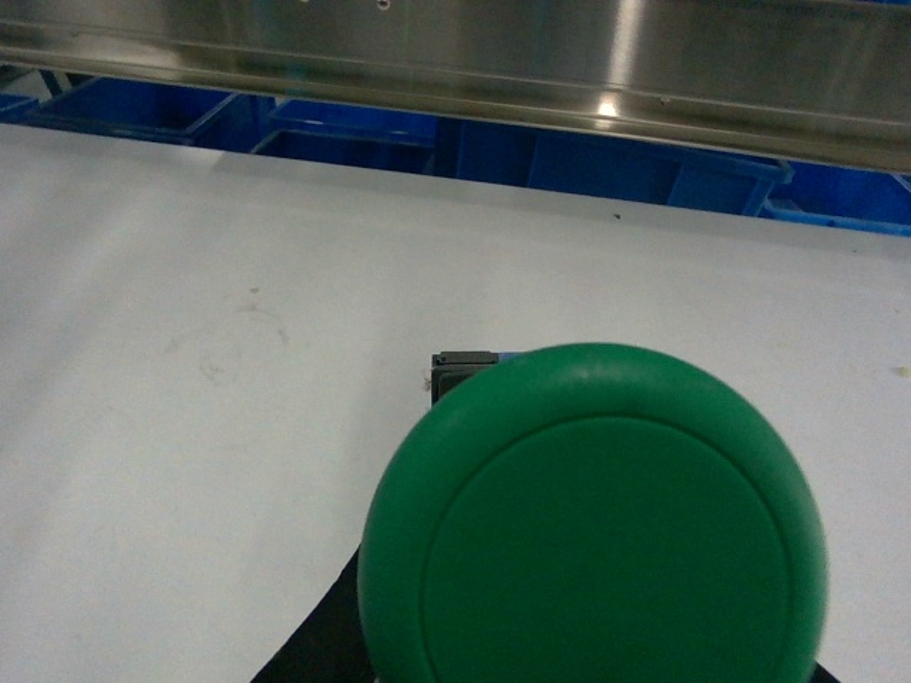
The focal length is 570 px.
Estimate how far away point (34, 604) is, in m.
0.28
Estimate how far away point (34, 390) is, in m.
0.36
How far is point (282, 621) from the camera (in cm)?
27.7
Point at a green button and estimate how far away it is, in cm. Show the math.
Position in the image: (591, 520)
Edges: (369, 512), (819, 512)
Size in pixels = 819 − 369 = 450 px
Actual size ≈ 5.7 cm
Depth = focal length × actual size / size in pixels = 570 × 5.7 / 450 = 7.2 cm
